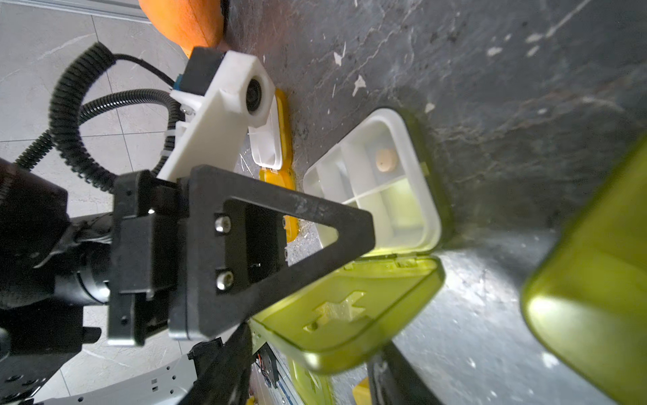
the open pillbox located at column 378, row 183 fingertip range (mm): 79
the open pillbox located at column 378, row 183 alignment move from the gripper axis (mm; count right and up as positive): 37, 40
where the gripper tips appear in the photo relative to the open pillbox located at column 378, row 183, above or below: below
